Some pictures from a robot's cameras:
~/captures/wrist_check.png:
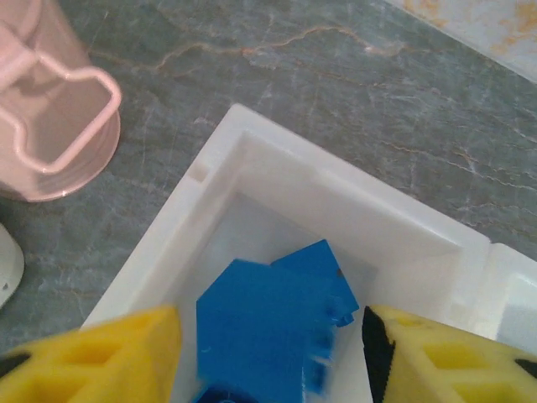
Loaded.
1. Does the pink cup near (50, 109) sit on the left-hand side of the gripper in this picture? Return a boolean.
true
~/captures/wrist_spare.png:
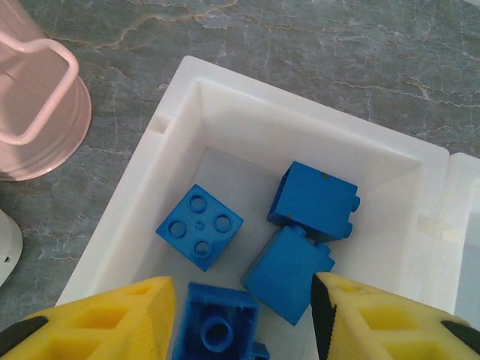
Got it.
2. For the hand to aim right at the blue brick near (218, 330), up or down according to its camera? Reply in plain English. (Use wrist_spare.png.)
Looks like down.
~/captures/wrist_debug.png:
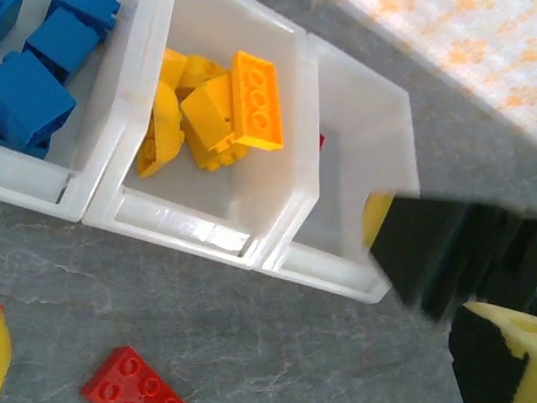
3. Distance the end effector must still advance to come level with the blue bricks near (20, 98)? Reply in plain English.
15 centimetres along the approach axis.
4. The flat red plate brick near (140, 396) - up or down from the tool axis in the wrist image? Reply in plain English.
Down.
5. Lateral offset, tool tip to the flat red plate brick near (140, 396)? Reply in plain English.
Close to 5 centimetres left.
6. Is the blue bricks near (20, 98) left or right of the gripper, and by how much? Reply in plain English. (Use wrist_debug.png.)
My estimate is 11 centimetres left.
